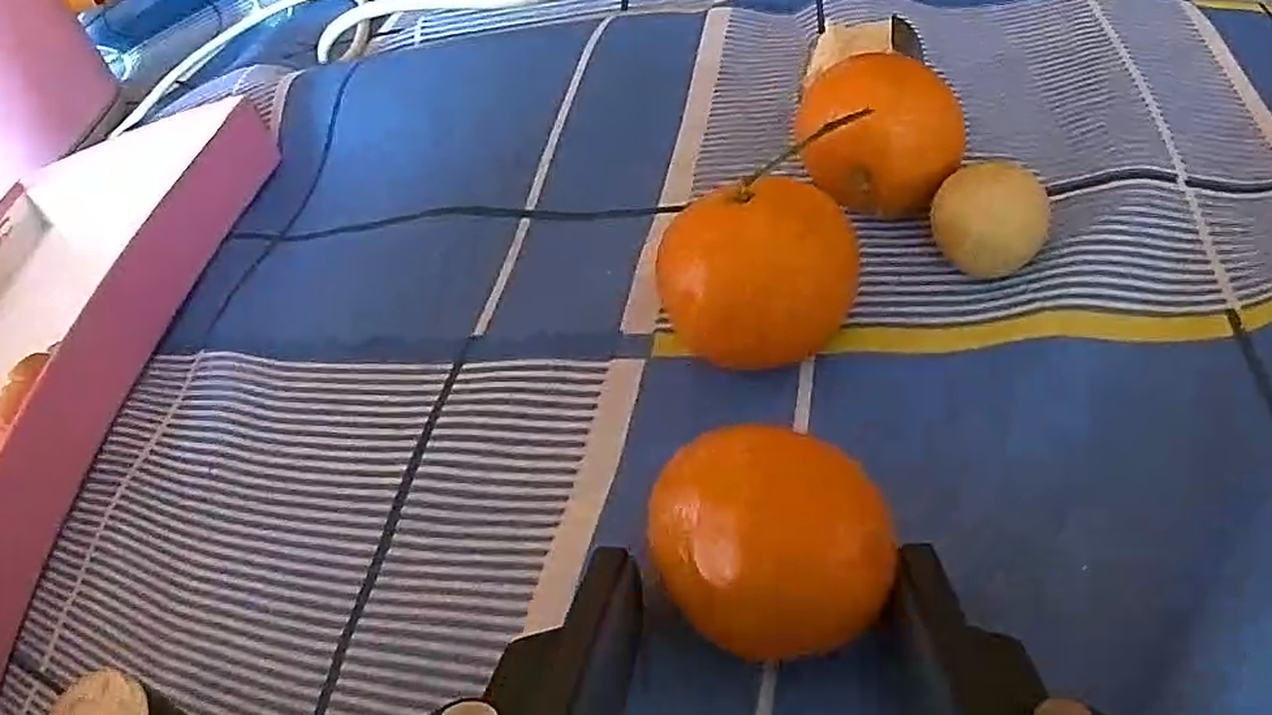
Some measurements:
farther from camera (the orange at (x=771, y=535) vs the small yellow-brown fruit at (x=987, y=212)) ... the small yellow-brown fruit
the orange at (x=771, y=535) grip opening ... 3cm
